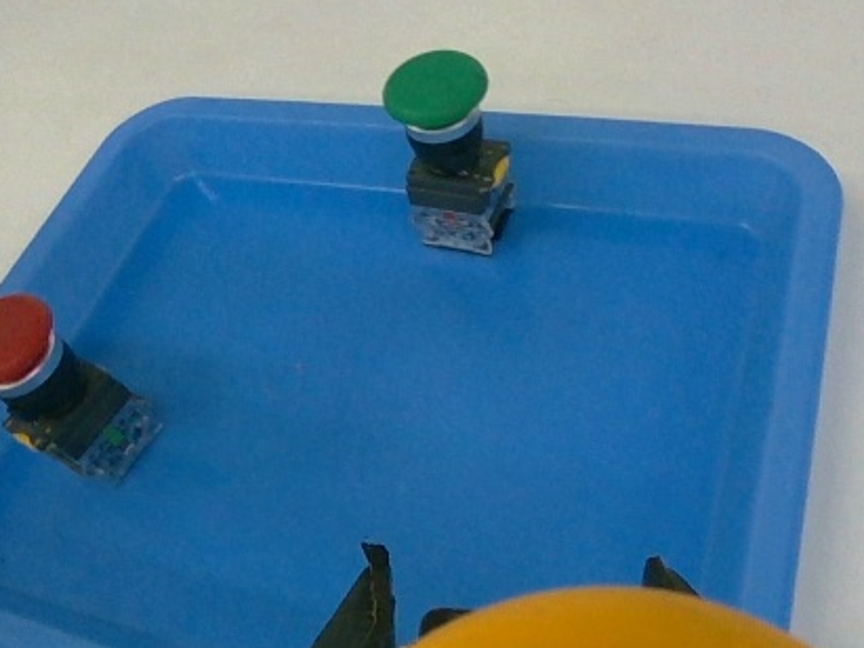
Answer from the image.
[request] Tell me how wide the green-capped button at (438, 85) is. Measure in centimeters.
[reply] 3.6 centimeters
